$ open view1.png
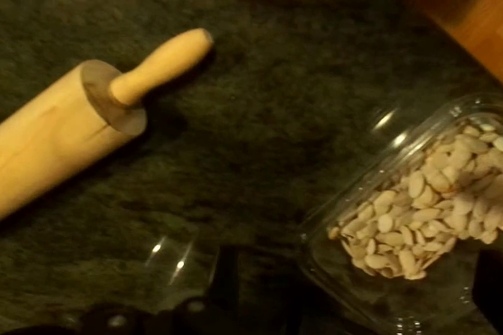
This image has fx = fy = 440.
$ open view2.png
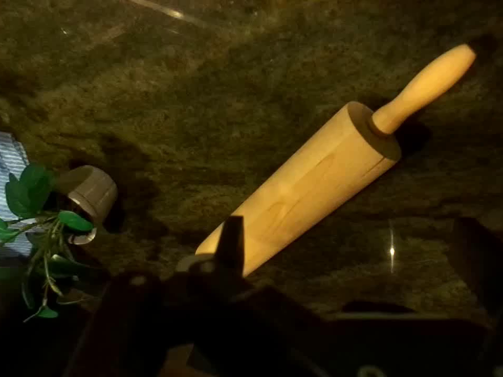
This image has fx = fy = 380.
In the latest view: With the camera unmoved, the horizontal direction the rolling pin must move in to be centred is left.
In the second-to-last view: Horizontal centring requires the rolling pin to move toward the right.
